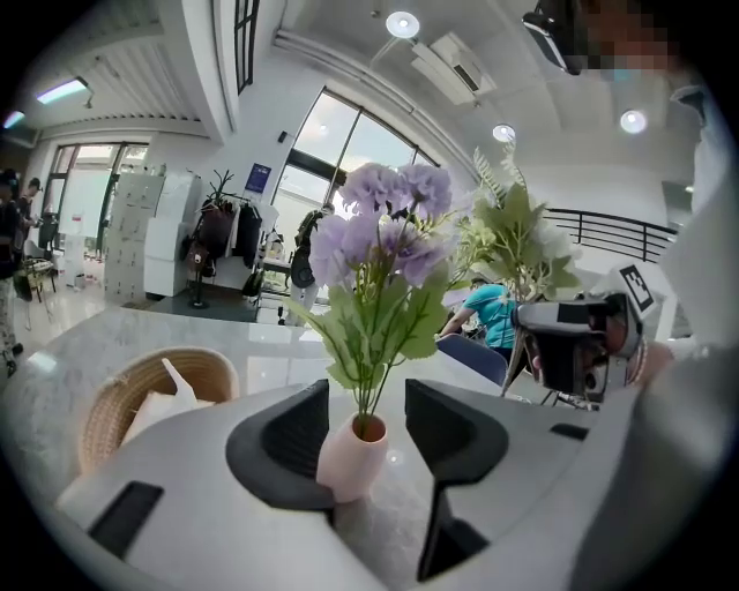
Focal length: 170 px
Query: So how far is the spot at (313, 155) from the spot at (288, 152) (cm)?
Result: 57.6 cm.
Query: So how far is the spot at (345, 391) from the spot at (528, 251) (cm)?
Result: 39.4 cm.
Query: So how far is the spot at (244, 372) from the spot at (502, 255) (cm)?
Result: 47.3 cm.
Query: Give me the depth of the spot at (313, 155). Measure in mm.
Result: 2811 mm.
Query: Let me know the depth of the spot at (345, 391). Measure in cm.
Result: 33.9 cm.
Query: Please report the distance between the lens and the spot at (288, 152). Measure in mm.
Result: 2414 mm.
